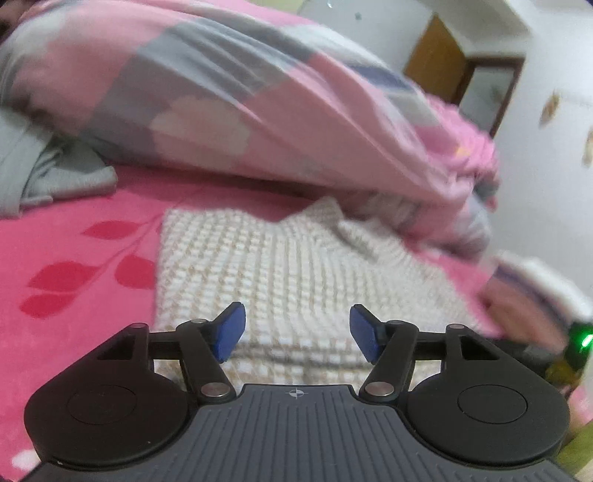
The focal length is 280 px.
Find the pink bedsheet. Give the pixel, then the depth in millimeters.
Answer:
[74, 241], 184 millimeters

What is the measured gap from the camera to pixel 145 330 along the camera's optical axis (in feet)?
0.268

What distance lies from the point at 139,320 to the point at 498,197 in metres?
1.881

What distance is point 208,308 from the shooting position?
0.175 m

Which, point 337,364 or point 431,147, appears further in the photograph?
point 431,147

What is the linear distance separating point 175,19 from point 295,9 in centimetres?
161.0

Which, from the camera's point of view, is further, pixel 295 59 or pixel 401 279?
pixel 401 279

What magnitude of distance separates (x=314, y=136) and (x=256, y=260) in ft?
0.529

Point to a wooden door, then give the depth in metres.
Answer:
(441, 59), 1.715 metres

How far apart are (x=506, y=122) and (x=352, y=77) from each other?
1.918 m

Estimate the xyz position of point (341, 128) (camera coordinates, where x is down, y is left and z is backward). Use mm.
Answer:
(-133, -50, -298)

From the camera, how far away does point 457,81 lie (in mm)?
1941

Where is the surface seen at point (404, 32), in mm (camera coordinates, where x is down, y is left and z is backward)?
(-1772, -899, -1703)

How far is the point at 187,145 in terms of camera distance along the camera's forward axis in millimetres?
294

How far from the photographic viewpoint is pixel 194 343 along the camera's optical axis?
0.078 meters

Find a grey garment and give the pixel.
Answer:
(45, 171)

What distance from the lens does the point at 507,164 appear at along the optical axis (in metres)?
1.361

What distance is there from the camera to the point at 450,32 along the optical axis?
153.5 centimetres

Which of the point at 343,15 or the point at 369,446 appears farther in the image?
the point at 343,15

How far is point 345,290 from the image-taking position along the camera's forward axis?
10.33 inches

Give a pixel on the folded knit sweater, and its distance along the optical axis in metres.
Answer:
(297, 267), 0.255 metres
